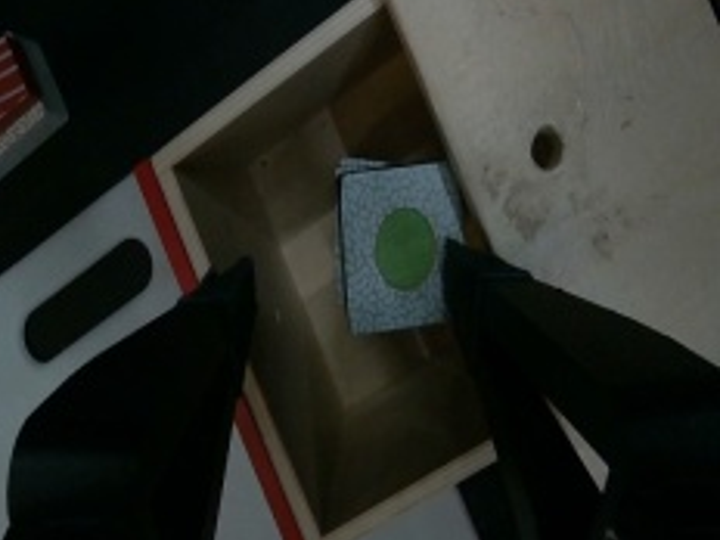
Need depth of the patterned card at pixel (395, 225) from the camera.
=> About 0.15 meters
